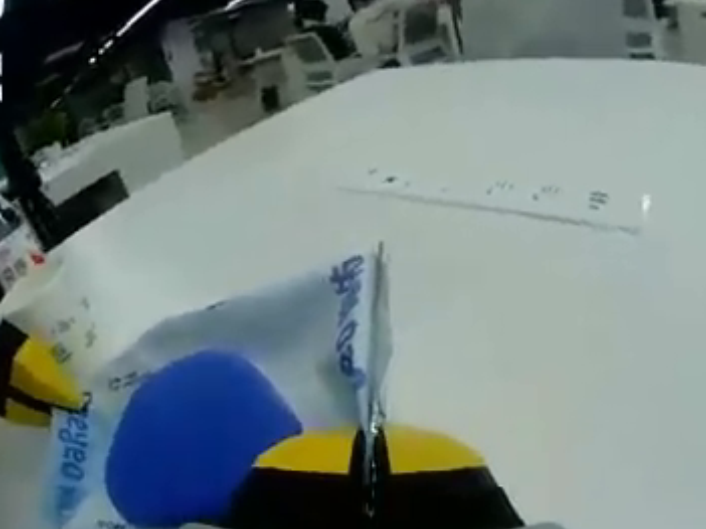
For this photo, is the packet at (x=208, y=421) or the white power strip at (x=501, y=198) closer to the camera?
the packet
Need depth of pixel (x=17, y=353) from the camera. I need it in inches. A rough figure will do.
7 in
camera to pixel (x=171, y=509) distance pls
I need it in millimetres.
144 mm
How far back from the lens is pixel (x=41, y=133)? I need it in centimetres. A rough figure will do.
270 cm
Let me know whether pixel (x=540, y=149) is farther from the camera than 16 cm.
yes
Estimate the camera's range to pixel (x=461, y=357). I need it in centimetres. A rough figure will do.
21 cm
